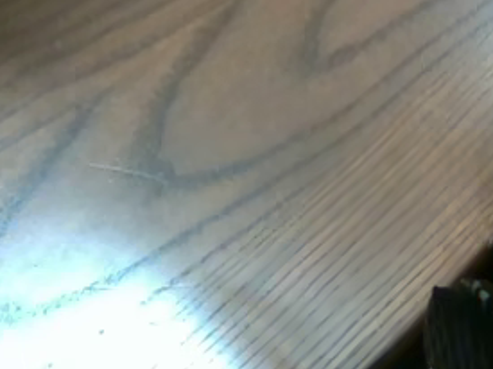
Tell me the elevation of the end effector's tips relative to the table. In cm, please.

About 16 centimetres

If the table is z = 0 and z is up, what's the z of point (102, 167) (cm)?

About 0 centimetres

